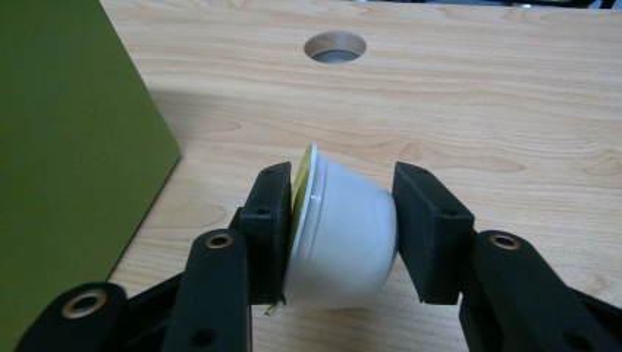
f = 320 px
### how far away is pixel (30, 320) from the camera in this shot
Its depth is about 11.0 cm.

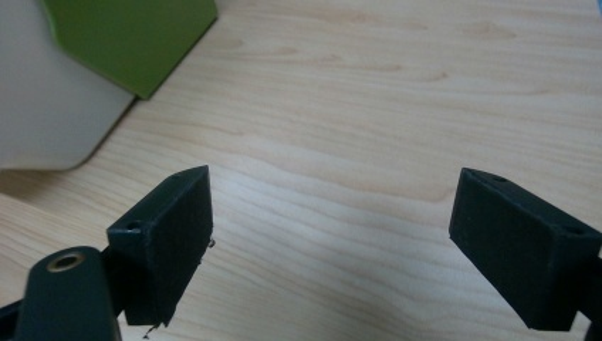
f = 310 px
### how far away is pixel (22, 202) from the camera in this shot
Its depth is about 19.0 cm.

